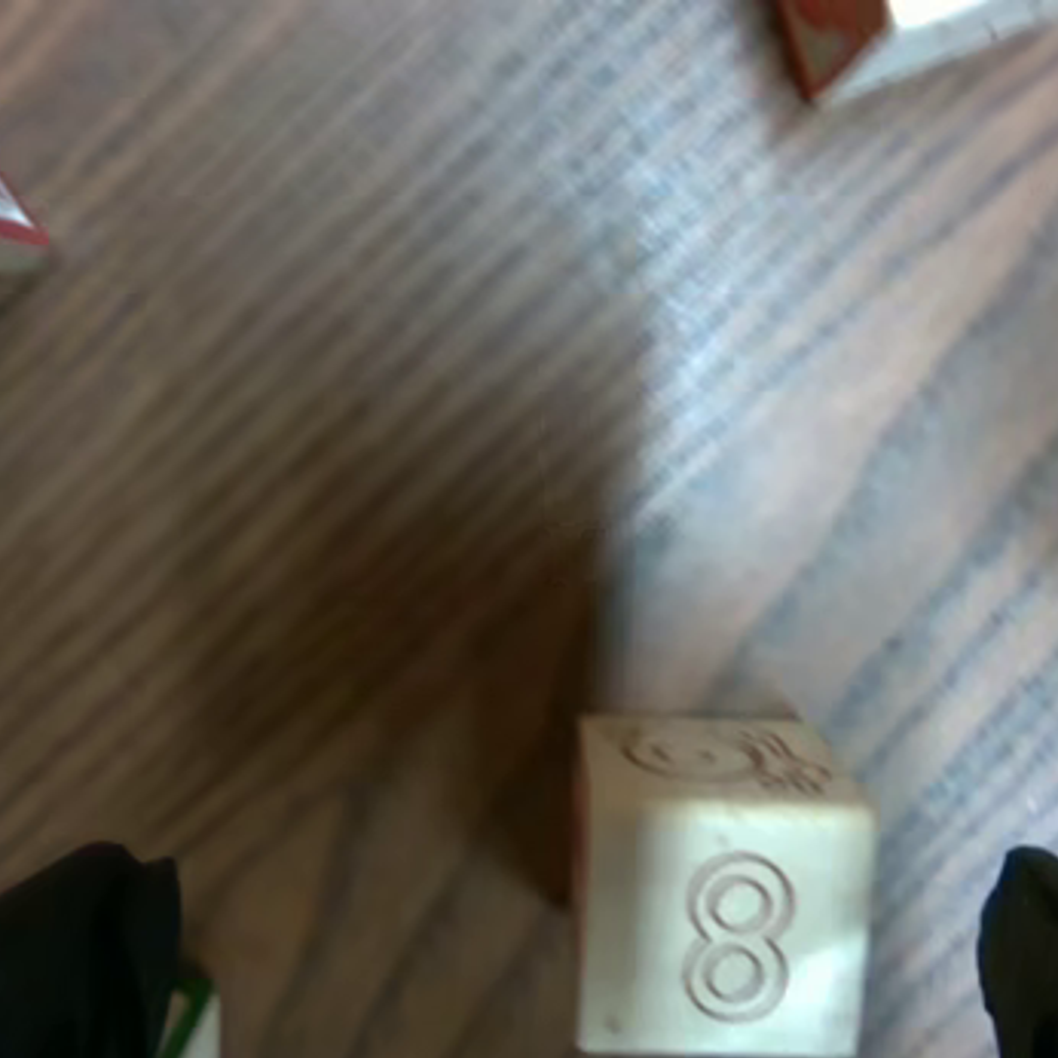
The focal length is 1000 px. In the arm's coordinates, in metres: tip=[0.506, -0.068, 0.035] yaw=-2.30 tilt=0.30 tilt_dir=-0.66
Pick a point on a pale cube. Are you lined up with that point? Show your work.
Pale cube: pixel (726, 860)
Where the gripper would land: (540, 758)
Gap right in the image: about 0.020 m
Gap up in the image: about 0.000 m
Image right, in the arm's axes = (cos(yaw), sin(yaw)) = (cos(-2.30), sin(-2.30)) = (-0.666, -0.746)
Image up, in the arm's axes = (-sin(yaw), cos(yaw)) = (0.746, -0.666)
Move = gap right * image right + gap up * image up = 0.020 * (-0.666, -0.746) + 0.000 * (0.746, -0.666) = (-0.013, -0.015) m
Goal = tip + move = (0.506, -0.068) + (-0.013, -0.015) = (0.493, -0.083) m
Length of the move = sqrt((-0.013)^2 + (-0.015)^2) = 0.01985 m
Lined up (within 0.02 m)? 0.01985 < 0.02, so yes
